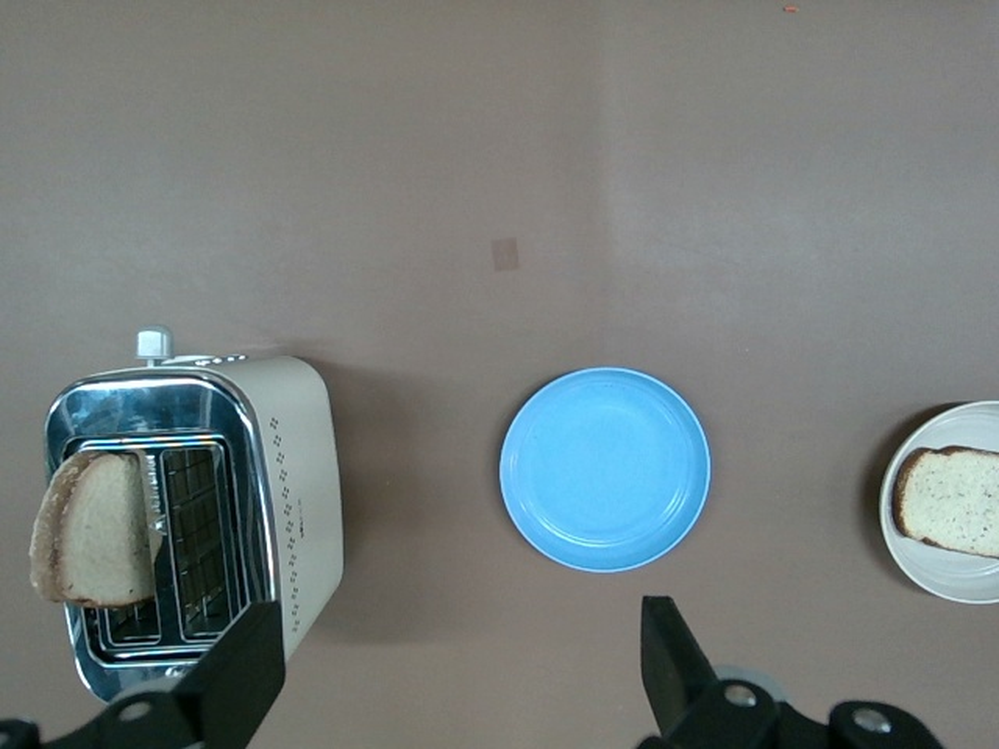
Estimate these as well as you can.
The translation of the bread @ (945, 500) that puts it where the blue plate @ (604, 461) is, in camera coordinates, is 12.8 inches to the left, 1.4 inches up and 0.4 inches forward.
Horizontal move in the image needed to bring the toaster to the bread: right.
